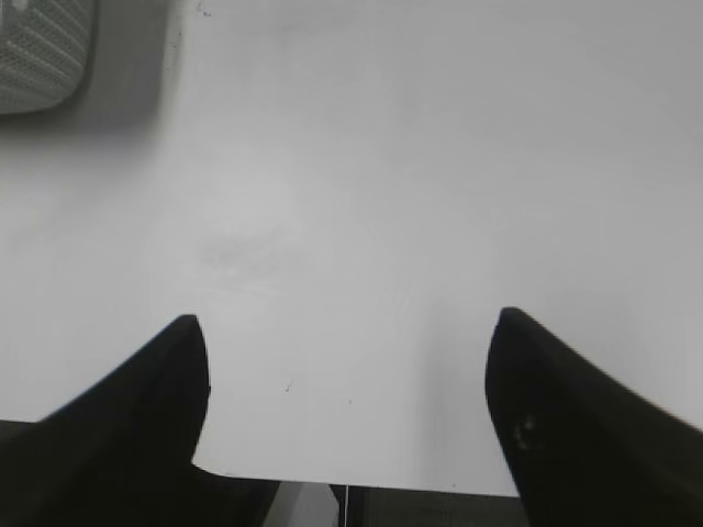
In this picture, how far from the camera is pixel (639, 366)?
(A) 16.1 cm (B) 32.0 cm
(B)
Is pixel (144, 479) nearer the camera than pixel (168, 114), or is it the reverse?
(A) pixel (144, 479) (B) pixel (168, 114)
(A)
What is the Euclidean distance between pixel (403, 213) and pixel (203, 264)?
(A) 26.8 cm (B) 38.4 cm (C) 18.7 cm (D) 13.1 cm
(D)
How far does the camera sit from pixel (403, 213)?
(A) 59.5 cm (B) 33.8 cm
(B)
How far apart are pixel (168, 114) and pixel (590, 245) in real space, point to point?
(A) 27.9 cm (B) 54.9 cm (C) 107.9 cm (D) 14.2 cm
(A)
